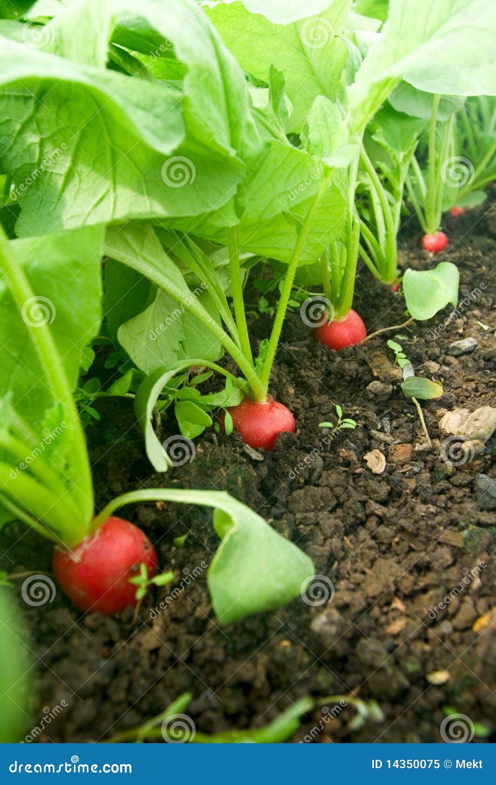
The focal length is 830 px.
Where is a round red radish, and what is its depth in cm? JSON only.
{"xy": [104, 567], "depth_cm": 23.7}
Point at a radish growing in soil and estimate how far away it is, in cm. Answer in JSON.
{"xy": [260, 421], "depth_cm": 30.0}
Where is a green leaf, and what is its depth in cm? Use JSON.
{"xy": [239, 554], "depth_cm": 22.4}
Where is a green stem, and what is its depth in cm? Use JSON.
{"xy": [289, 283], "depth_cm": 28.7}
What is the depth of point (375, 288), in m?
0.39
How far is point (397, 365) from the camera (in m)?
0.34
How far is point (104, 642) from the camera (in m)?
0.23
